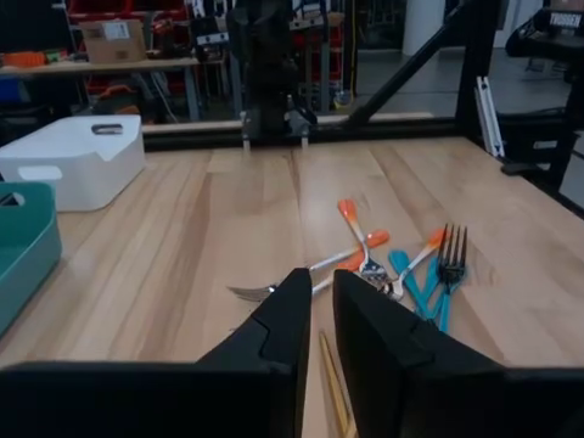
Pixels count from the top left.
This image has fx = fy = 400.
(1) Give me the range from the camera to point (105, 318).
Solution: Estimated at 343mm.
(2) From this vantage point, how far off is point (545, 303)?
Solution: Approximately 340mm.
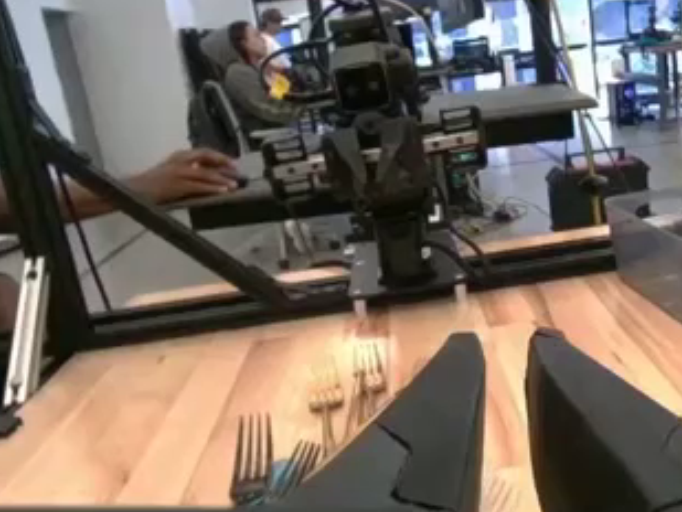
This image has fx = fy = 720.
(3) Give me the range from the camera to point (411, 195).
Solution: Estimated at 724mm.
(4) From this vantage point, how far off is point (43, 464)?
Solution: Approximately 568mm.
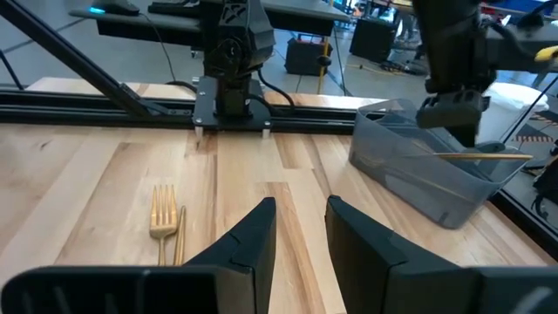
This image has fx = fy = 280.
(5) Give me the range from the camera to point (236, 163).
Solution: Estimated at 397mm.
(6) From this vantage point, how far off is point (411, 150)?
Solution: Approximately 356mm.
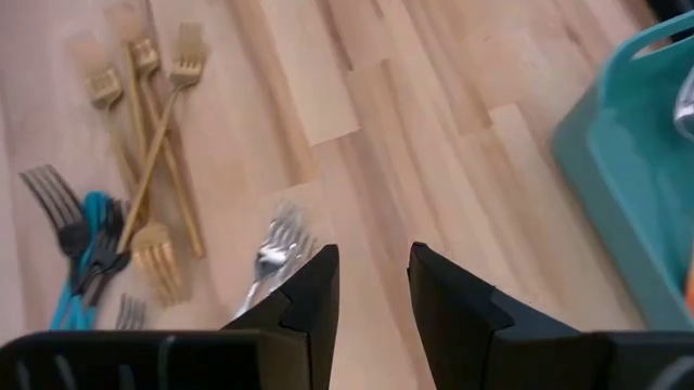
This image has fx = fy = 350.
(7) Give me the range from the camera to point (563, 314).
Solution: Estimated at 231mm.
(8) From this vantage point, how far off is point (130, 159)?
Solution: Approximately 272mm.
